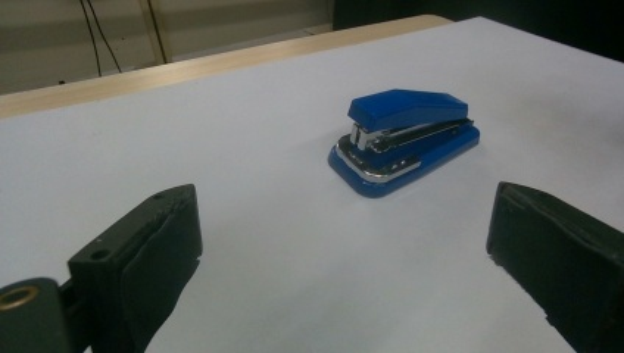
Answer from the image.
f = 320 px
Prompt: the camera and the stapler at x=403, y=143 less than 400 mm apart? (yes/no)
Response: Yes

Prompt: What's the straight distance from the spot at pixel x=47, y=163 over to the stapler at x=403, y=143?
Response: About 263 mm

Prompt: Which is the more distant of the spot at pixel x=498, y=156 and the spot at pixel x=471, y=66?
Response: The spot at pixel x=471, y=66

